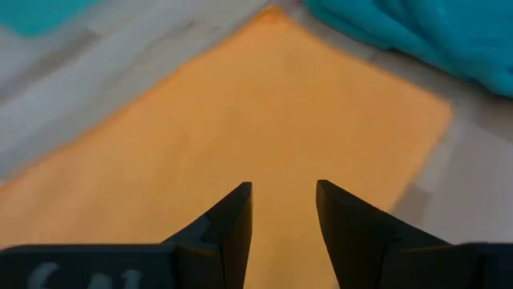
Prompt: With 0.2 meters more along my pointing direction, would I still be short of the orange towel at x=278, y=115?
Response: nope

